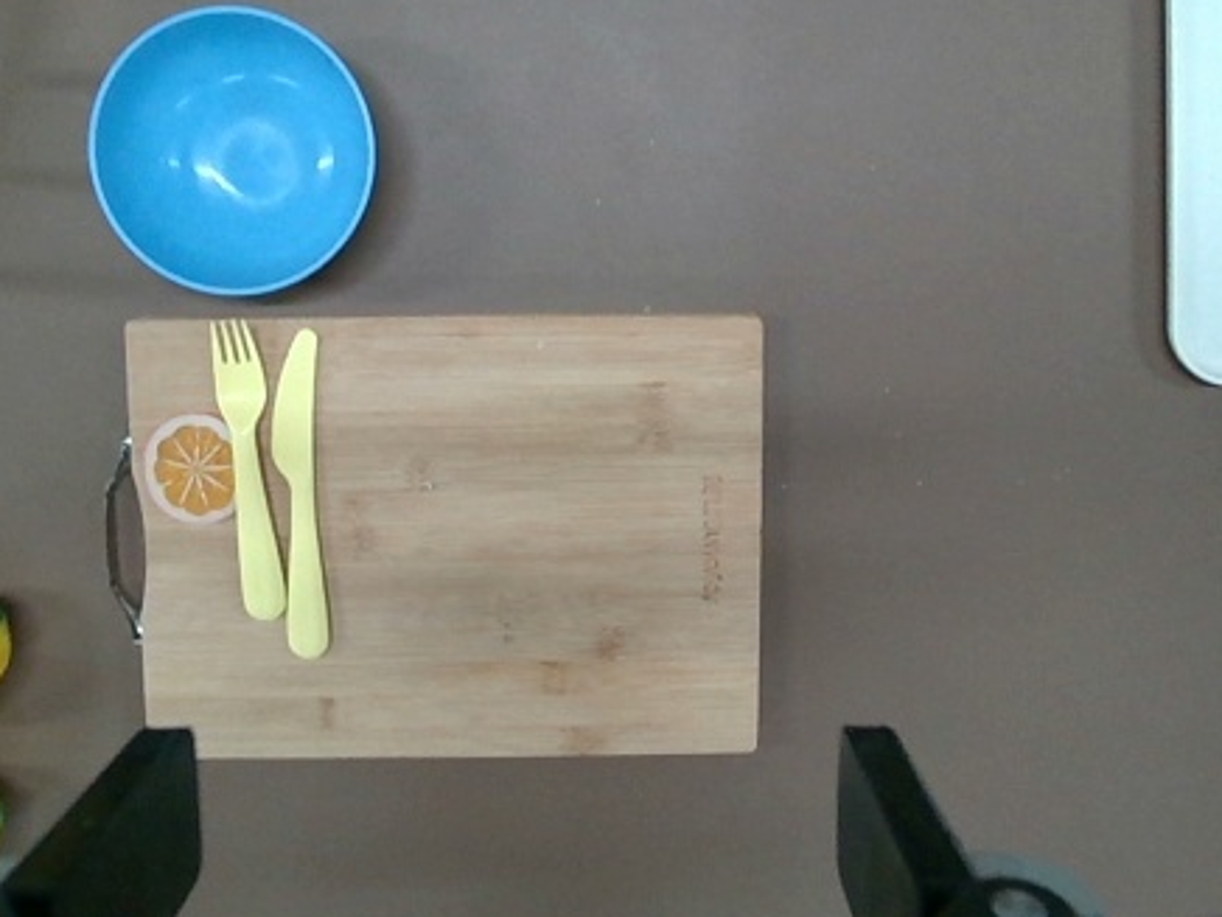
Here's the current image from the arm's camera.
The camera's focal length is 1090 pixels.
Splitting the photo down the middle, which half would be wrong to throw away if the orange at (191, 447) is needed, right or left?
left
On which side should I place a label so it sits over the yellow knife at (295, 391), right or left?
left
